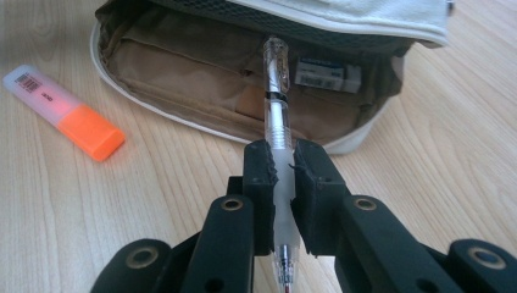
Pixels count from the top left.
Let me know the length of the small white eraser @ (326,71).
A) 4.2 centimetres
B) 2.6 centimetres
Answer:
A
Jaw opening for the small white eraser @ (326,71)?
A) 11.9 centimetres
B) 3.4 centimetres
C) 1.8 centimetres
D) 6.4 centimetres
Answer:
C
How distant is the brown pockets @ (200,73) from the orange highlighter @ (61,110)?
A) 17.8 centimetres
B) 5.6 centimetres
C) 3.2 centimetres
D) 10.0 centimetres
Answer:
D
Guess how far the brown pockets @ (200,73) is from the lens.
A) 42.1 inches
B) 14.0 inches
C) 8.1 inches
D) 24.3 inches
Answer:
C
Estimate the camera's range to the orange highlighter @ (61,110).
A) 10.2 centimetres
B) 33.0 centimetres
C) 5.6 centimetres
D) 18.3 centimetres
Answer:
D
